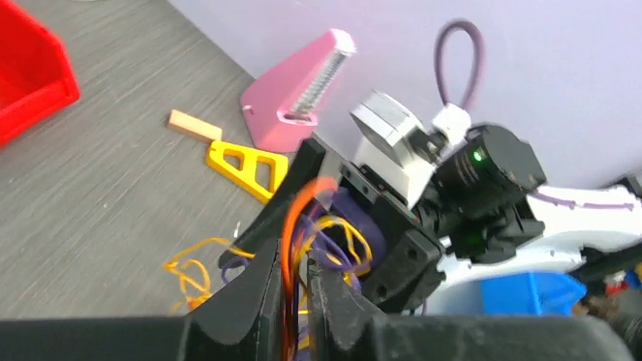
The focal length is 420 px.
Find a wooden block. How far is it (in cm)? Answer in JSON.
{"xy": [190, 126], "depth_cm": 57.9}
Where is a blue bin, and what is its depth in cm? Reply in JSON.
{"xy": [530, 293], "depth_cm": 73.2}
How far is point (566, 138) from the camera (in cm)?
68.4
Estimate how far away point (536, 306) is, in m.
0.708
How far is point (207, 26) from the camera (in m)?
0.736
